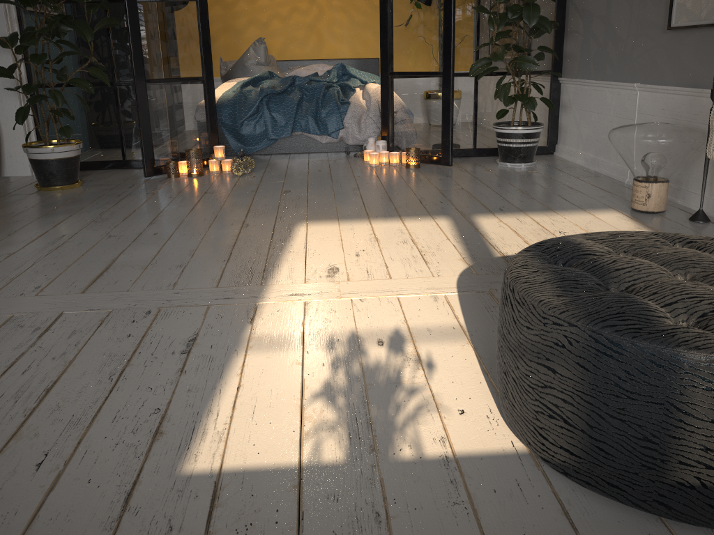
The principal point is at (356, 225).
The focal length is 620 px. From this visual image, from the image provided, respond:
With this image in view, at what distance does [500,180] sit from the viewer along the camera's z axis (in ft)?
12.9

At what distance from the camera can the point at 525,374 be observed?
1192mm

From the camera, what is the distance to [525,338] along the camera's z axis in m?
1.18

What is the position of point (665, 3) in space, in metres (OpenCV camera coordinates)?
(1.67, -1.20, 3.33)

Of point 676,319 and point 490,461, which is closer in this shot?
point 676,319

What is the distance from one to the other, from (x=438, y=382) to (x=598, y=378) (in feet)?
1.79

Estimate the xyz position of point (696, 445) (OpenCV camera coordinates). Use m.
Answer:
(0.54, 0.35, 0.98)

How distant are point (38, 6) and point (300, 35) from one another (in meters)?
3.21

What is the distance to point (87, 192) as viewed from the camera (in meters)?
3.90

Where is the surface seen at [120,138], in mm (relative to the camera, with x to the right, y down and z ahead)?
(-1786, -652, 4654)

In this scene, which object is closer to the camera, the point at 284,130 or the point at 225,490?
the point at 225,490

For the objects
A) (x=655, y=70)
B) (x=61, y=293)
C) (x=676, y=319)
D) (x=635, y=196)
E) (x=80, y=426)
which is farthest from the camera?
(x=655, y=70)

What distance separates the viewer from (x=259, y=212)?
3.27 metres

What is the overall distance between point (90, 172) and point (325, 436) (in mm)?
3899

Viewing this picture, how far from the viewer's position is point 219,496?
1151 millimetres

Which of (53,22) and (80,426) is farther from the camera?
(53,22)

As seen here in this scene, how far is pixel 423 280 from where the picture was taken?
7.29ft

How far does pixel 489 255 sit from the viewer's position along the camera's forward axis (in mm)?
2488

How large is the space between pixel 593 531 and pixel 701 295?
18.3 inches

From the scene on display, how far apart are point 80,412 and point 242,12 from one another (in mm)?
6266

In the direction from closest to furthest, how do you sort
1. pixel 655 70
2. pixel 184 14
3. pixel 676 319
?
pixel 676 319 < pixel 655 70 < pixel 184 14

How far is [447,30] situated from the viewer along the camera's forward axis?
422 cm

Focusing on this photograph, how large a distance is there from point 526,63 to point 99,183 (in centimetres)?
298
